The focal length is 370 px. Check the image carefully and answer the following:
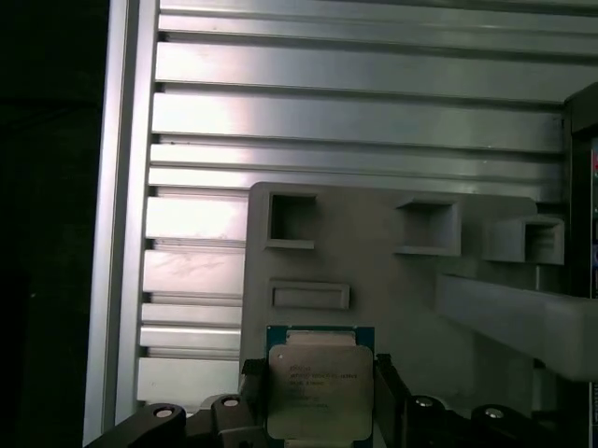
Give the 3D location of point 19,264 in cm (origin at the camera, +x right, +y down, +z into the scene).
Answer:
(-82.5, 10.9, 108.9)

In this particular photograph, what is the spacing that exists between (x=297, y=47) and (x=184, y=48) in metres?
0.087

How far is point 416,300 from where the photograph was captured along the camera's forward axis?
0.895ft

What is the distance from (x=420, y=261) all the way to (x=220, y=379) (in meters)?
0.172

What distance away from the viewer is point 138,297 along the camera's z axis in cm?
27.5

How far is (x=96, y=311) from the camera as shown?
27.2 centimetres

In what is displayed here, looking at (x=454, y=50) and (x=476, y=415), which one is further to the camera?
(x=454, y=50)

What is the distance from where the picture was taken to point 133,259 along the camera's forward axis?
0.904 ft

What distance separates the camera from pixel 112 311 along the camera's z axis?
274 millimetres

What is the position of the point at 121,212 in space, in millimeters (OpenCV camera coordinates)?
(-132, -12, 278)

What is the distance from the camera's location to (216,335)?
275 millimetres

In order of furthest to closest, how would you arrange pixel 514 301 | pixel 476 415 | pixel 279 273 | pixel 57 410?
pixel 57 410 > pixel 279 273 > pixel 514 301 > pixel 476 415

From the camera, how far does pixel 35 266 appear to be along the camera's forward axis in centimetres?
109.1

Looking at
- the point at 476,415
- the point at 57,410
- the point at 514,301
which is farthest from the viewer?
the point at 57,410

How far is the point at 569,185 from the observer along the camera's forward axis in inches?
10.69

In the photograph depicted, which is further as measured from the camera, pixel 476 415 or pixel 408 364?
pixel 408 364

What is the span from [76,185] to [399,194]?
1.110 m

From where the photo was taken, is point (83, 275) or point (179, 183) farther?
point (83, 275)

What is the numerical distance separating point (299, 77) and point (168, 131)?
0.355 feet

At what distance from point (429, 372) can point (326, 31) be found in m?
0.271

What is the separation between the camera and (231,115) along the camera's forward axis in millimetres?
282

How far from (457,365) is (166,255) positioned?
231mm

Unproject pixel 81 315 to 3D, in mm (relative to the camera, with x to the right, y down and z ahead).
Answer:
(-639, 261, 1091)
